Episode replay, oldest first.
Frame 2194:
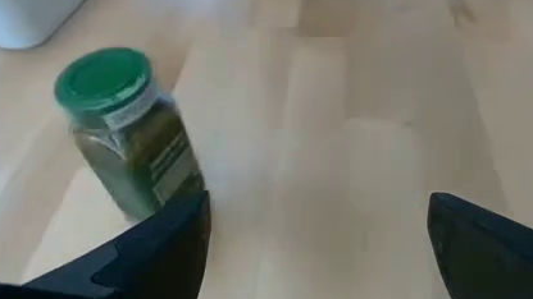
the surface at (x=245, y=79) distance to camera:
33.9cm
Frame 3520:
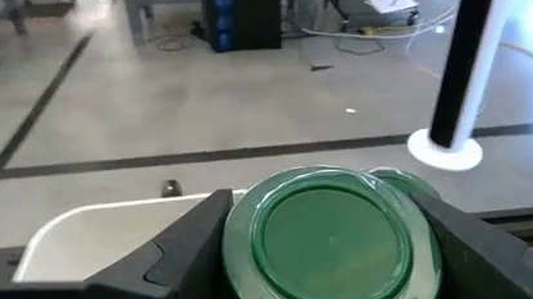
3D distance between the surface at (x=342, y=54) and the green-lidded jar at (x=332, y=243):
263.0cm
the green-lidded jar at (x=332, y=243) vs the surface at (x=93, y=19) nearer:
the green-lidded jar at (x=332, y=243)
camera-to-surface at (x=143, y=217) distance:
23.2cm
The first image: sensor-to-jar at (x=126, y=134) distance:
19.2cm
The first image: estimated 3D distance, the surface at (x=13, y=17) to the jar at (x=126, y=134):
27.1cm
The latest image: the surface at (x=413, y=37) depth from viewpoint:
275.8cm
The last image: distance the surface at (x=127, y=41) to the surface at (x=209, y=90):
98.2cm
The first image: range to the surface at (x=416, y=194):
25.3cm
